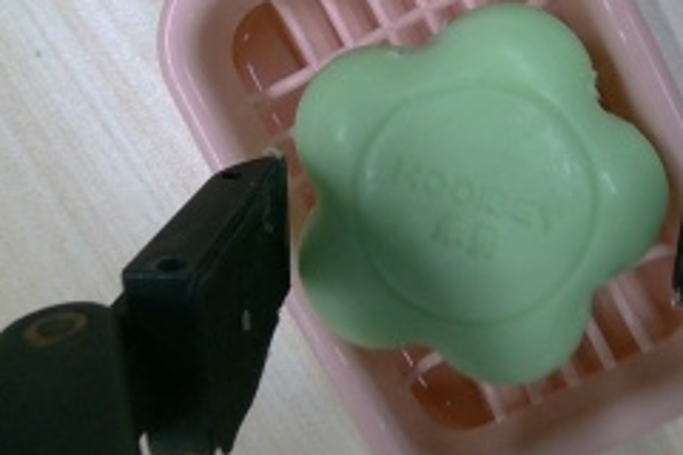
Question: How wide is the green flower-shaped soap bar located at 493,186 where the fingers would close on it?
Answer: My estimate is 5.6 centimetres.

